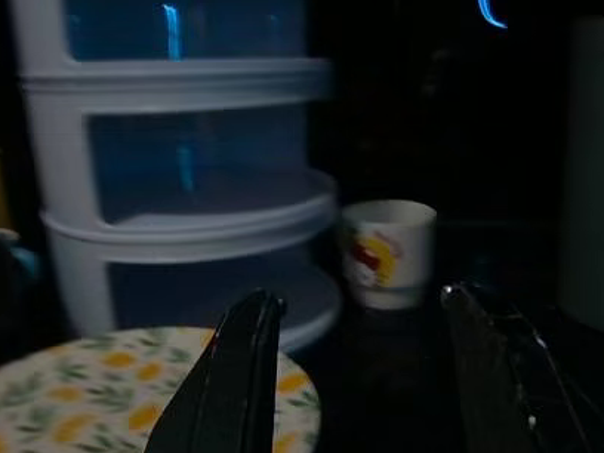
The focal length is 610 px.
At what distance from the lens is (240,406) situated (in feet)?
0.251

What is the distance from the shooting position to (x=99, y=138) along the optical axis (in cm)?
42.3

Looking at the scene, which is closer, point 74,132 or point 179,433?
point 179,433

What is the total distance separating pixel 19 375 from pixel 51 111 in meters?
0.177

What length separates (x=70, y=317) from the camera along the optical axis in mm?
449

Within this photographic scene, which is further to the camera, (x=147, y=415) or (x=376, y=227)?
(x=376, y=227)

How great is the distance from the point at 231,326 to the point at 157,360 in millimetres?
262

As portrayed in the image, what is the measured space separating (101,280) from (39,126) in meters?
0.113

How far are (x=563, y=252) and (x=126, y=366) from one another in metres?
0.356

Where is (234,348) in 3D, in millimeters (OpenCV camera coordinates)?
(-10, 17, 87)

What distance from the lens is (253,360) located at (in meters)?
0.085

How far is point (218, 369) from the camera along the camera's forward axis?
8.3cm

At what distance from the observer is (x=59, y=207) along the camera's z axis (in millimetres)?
425

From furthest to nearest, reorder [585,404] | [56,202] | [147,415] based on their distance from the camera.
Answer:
[56,202] > [147,415] > [585,404]

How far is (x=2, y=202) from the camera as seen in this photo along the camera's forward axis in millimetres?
526

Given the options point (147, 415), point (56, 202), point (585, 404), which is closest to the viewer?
point (585, 404)

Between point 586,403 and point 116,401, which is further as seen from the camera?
point 116,401

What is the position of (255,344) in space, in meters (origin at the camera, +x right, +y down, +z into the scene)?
(-0.007, 0.017, 0.088)

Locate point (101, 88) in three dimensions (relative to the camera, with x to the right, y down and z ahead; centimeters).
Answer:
(-12.5, -8.6, 38.2)

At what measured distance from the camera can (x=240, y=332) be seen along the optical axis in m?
0.091

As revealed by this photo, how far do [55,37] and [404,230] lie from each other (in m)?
0.290

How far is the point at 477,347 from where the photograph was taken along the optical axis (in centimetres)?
9.4

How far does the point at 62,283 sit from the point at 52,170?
0.084 meters
